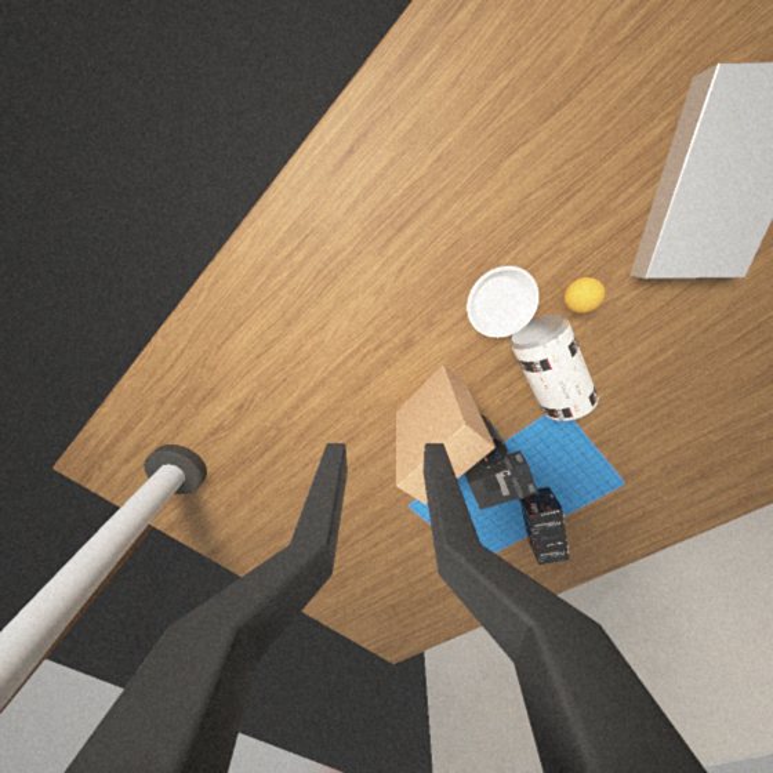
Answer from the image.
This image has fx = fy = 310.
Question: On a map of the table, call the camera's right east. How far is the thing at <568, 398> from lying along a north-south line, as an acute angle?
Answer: 35 deg

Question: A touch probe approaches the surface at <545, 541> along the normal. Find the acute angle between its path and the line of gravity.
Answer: 0 deg

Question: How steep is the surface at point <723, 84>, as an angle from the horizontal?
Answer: 0 deg

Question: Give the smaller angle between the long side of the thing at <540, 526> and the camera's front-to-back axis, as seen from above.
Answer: 22 deg

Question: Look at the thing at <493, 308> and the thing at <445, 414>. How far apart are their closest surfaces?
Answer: 0.06 metres

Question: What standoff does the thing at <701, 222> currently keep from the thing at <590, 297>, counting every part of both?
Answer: 0.04 metres

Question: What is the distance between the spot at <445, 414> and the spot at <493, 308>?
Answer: 0.15 metres

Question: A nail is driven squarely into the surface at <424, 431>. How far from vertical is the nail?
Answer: 90 deg

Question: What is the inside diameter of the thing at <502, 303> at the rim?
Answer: 0.08 metres

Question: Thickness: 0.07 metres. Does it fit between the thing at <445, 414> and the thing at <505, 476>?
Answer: yes

